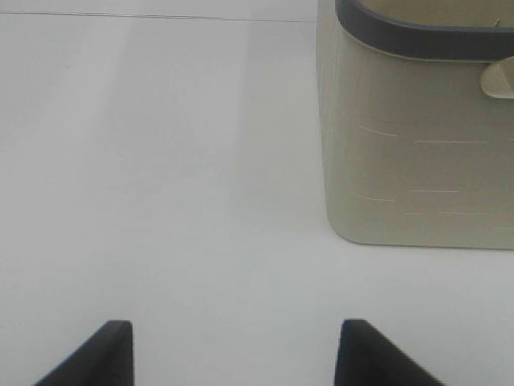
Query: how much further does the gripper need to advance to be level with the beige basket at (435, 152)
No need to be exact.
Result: The beige basket at (435, 152) is 23 cm ahead.
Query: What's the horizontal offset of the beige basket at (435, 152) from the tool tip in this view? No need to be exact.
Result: Looks like 14 cm right.
